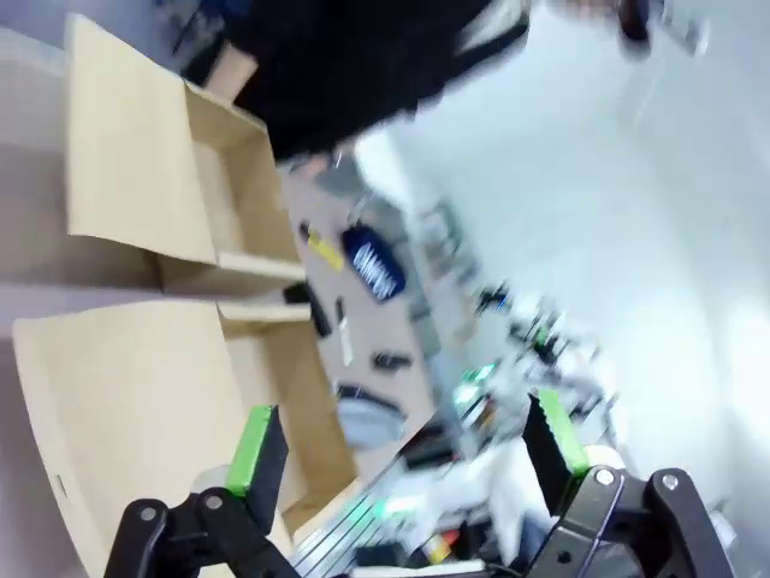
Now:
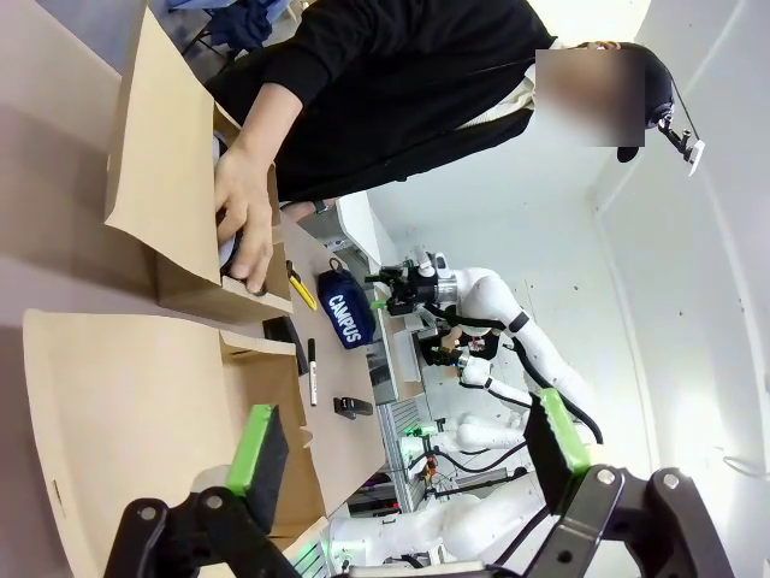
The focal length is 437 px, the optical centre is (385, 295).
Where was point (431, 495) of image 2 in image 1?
[491, 440]
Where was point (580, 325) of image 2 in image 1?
[624, 252]
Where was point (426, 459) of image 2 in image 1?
[480, 407]
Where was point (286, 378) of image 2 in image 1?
[306, 344]
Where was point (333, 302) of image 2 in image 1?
[358, 260]
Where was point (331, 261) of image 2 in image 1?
[349, 219]
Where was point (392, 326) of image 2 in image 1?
[434, 273]
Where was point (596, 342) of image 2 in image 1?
[642, 268]
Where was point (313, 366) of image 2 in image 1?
[344, 324]
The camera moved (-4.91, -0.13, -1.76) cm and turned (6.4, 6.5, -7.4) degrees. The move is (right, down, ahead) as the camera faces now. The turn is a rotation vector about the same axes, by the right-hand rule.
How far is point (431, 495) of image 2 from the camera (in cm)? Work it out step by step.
In image 1: (491, 440)
Lens distortion: too large to triangulate
Depth by eye ≈ 233.9 cm
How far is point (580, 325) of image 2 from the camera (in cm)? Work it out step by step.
In image 1: (624, 252)
Lens distortion: too large to triangulate
Depth by eye ≈ 312.6 cm
